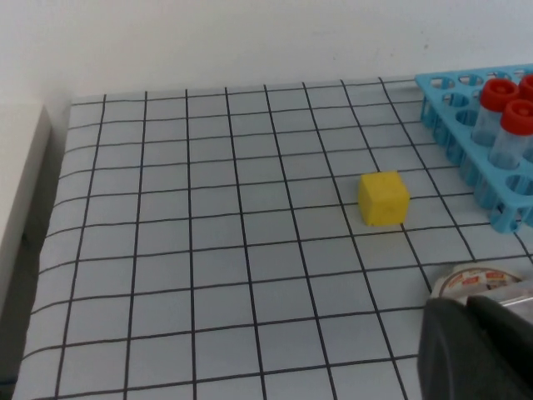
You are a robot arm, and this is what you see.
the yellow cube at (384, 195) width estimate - 51 mm.
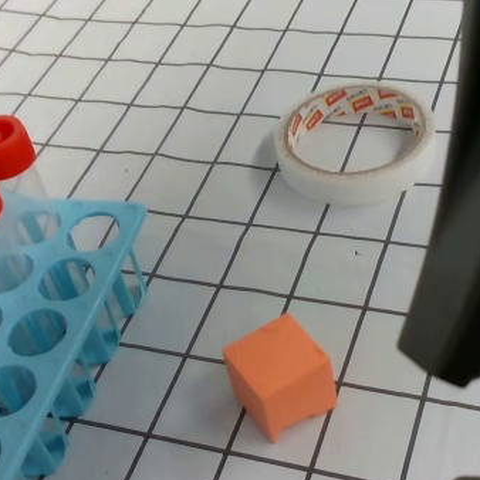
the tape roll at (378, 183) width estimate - 90 mm.
